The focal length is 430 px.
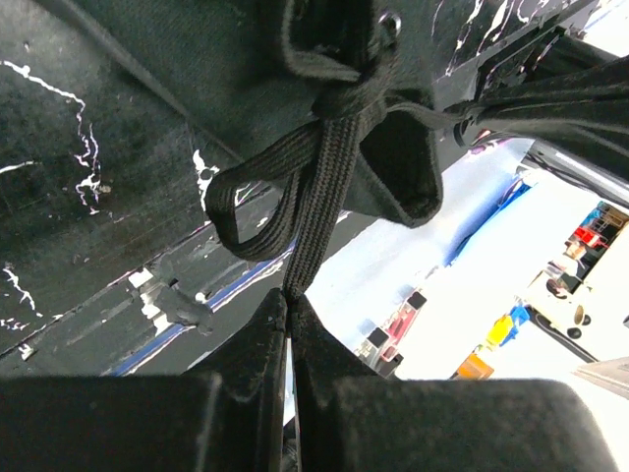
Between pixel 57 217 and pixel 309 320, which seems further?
pixel 57 217

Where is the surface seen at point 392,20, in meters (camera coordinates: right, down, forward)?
(0.019, -0.052, 0.104)

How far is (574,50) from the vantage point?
369 mm

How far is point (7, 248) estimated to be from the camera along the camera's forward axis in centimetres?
13.1

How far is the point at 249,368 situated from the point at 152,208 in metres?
0.113

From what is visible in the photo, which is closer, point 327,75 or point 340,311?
point 327,75

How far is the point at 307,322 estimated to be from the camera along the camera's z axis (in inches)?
4.10

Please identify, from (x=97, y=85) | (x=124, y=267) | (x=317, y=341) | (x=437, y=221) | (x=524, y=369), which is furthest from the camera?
(x=524, y=369)

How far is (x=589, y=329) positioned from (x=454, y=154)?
282.7cm

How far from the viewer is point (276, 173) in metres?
0.115

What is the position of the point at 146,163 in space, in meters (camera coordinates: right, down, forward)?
(-0.061, -0.026, 0.152)

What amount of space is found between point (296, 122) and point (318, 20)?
0.041m

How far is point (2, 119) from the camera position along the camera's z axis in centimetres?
10.7

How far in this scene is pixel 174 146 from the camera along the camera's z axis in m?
0.156

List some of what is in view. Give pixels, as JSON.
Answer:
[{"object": "flat lace", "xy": [316, 197]}]

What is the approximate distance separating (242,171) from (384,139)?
0.072 meters

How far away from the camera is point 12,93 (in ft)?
0.345

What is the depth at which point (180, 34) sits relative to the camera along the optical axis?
95 millimetres
